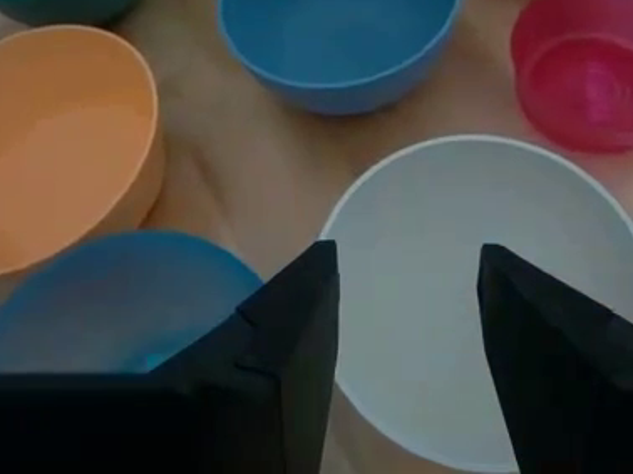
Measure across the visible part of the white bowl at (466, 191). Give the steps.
Physical span ≈ 14.9 cm
Edges: (354, 404), (589, 177)
Span in pixels = sqrt((589 - 354)^2 + (404 - 177)^2) = 327 px
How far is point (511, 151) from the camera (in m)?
0.274
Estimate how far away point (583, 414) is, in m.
0.063
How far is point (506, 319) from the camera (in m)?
0.086
